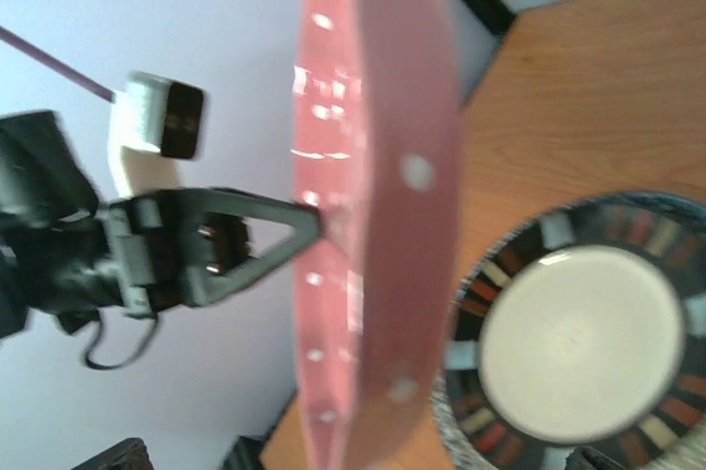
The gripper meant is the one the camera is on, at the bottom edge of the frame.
The plate near x=593, y=337: how far in front of the fingers, along the direction the hand points?
1) 24 cm 2) 38 cm
Answer: 1)
My fingers vs the plate near x=593, y=337: how far apart, left to right?
1) 18 cm left 2) 18 cm right
Answer: 2)
